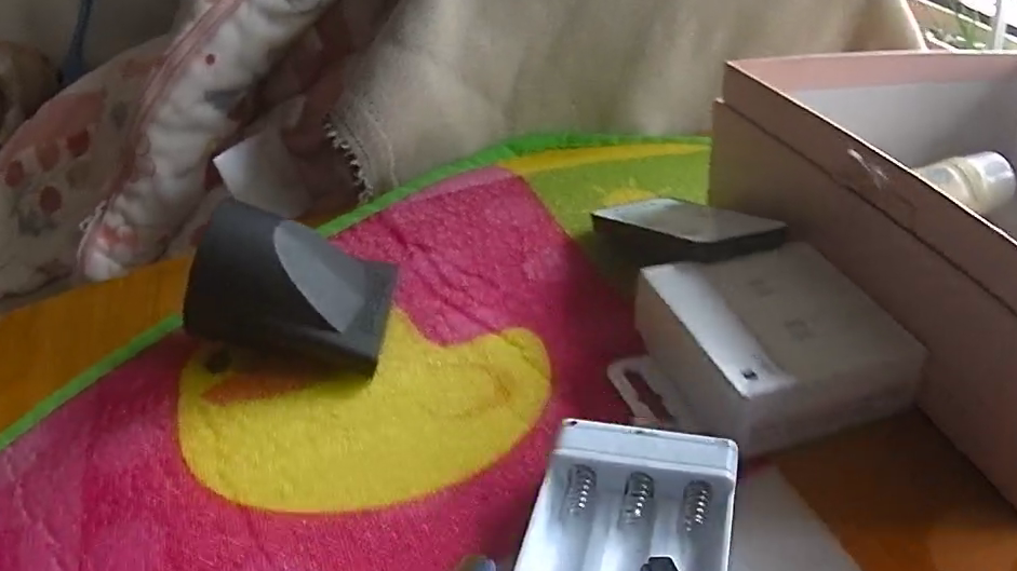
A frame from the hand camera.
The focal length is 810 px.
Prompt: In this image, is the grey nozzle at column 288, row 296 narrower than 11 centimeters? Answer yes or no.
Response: Yes.

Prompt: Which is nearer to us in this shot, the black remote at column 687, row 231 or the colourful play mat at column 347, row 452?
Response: The colourful play mat is closest.

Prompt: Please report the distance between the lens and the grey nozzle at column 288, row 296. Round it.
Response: It's about 10 inches away.

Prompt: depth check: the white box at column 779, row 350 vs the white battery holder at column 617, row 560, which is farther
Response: My answer is the white box.

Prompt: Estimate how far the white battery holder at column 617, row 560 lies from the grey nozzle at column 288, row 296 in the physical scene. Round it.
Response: Straight line: 6 inches.

